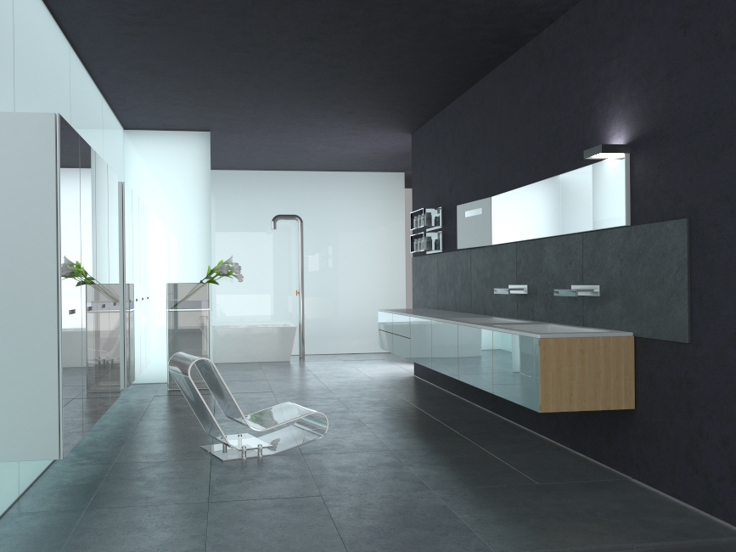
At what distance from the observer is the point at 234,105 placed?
9.76 metres

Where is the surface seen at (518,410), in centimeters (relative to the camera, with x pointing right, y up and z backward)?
(153, -137, -771)

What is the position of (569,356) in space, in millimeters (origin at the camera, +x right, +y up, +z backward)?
(1440, -576, -5439)

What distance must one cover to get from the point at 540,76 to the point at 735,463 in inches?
158

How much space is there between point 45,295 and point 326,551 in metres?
2.38

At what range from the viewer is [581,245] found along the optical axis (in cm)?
630

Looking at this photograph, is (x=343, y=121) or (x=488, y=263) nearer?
(x=488, y=263)

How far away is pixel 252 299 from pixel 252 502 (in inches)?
407

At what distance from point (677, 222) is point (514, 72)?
10.7 feet

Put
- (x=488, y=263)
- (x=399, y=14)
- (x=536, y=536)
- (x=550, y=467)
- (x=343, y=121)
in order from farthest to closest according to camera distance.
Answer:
(x=343, y=121) → (x=488, y=263) → (x=399, y=14) → (x=550, y=467) → (x=536, y=536)

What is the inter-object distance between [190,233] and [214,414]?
3691mm

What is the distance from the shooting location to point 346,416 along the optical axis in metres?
8.25

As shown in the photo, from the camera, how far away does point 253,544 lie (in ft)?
13.8

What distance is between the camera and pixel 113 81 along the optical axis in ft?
27.9

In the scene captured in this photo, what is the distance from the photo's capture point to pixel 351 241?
15.6m

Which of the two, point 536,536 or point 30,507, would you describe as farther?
point 30,507

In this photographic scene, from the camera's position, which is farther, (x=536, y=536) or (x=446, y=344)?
(x=446, y=344)

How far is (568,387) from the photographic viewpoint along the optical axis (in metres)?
5.44

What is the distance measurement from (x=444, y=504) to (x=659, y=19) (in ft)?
11.8

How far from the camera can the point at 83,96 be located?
783 cm

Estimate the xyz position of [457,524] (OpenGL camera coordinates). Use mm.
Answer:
(544, -1502, -4556)

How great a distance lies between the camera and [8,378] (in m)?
4.68

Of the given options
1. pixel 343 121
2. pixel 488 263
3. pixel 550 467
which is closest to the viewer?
pixel 550 467
